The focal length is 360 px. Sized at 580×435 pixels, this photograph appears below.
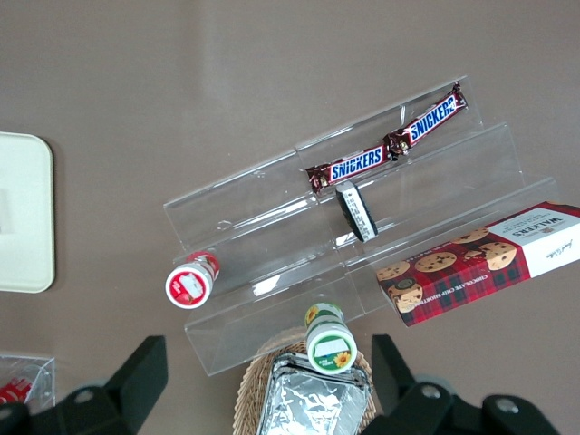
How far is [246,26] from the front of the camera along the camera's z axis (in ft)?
1.780

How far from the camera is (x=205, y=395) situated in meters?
0.626

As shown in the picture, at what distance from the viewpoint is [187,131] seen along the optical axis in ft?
1.839

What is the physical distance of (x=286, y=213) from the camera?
0.576m

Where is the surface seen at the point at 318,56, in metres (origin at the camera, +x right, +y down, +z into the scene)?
(0.035, -0.242, 0.551)

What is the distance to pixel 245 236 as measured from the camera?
0.579m

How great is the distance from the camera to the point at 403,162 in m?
0.571

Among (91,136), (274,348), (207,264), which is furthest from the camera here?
(91,136)

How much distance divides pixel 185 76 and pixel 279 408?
0.519 m

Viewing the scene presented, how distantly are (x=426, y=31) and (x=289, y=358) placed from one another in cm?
53.5

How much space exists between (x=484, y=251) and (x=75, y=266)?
0.593 m

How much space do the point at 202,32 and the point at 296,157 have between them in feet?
0.765

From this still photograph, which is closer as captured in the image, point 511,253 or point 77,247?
point 511,253

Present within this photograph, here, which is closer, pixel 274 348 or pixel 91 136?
pixel 274 348

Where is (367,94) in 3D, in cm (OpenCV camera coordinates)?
(11.2, -18.7, 56.0)

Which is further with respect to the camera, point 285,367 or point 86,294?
point 86,294

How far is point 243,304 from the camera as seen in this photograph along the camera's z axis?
0.533 meters

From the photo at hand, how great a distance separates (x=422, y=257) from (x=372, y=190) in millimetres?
171

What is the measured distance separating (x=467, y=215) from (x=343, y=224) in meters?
0.194

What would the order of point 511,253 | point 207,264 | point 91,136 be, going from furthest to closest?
point 91,136
point 207,264
point 511,253

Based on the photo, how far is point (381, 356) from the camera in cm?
12.3

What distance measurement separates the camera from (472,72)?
22.10 inches

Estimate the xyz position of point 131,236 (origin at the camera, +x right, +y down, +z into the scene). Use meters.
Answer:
(-0.264, 0.036, 0.581)
